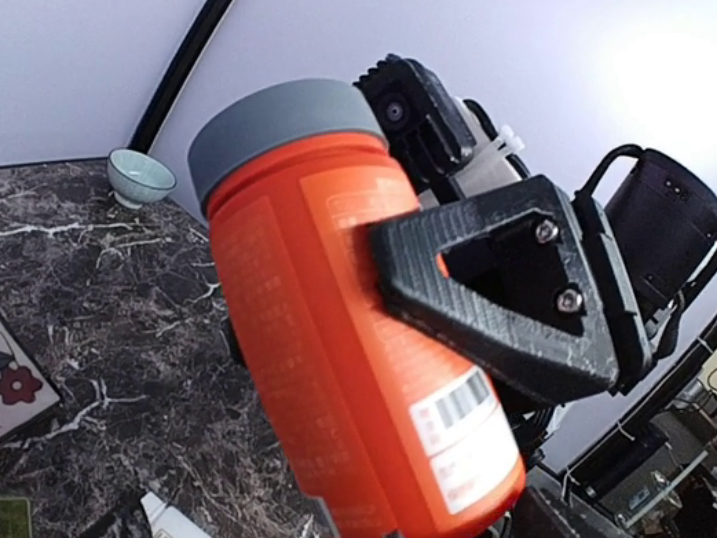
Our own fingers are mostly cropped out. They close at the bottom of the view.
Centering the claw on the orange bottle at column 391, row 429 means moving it 0.010 m to the right and 0.025 m up.
